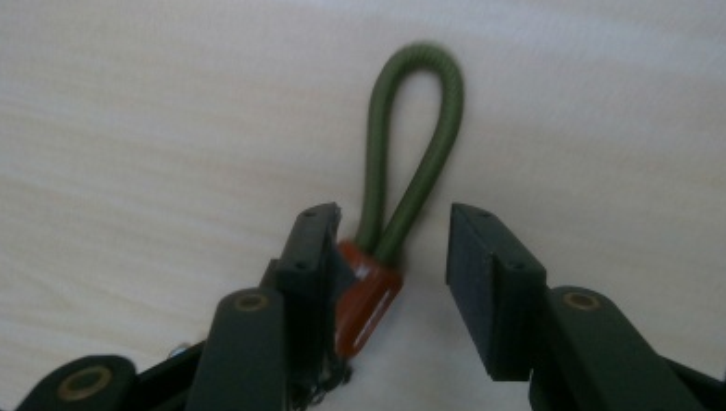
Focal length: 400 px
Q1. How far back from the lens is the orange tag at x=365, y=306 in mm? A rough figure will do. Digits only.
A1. 148

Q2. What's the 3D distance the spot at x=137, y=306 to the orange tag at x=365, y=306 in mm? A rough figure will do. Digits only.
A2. 105

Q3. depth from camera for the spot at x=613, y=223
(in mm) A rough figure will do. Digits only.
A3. 142

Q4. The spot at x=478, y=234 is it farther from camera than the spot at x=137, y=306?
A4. No

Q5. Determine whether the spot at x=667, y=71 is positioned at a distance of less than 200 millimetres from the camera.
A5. Yes

